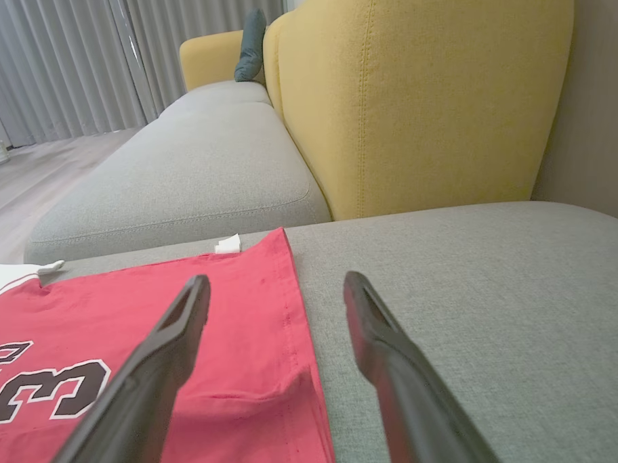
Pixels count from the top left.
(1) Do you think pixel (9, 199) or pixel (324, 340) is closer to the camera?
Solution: pixel (324, 340)
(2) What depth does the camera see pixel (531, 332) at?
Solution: around 23.6 centimetres
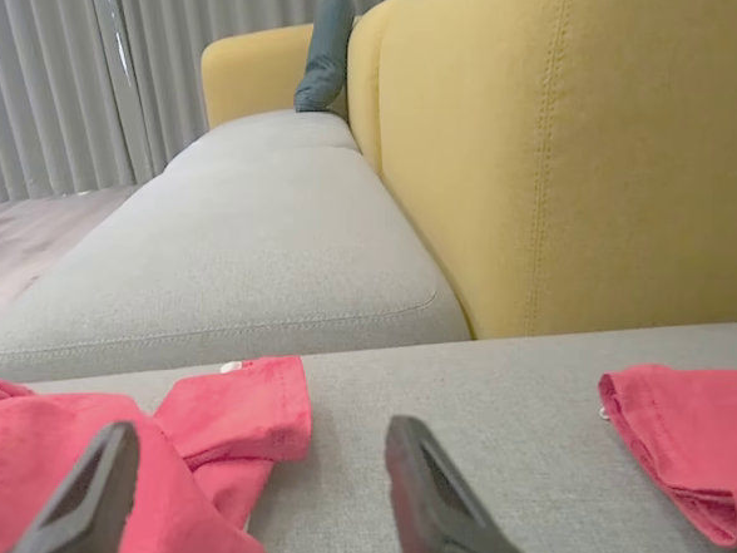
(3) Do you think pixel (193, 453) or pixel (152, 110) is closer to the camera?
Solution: pixel (193, 453)
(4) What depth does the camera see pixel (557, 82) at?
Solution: around 54.6 centimetres
